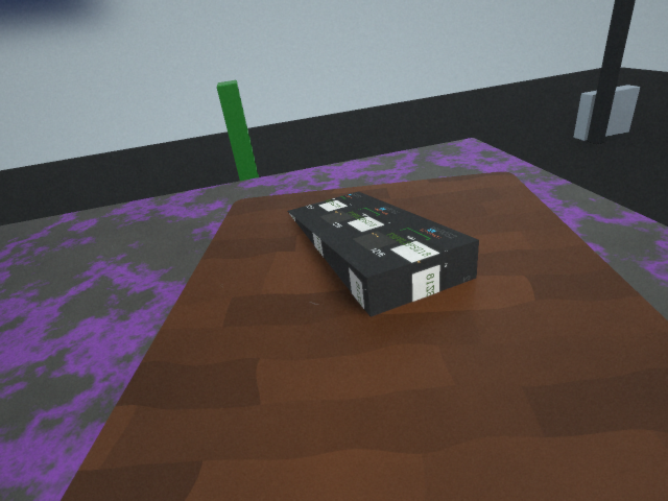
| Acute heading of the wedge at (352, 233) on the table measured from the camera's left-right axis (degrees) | 68 |
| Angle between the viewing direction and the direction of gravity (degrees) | 60 |
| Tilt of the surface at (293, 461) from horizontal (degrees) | 0 |
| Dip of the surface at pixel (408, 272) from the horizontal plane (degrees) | 90 |
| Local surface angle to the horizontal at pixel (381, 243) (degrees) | 9 |
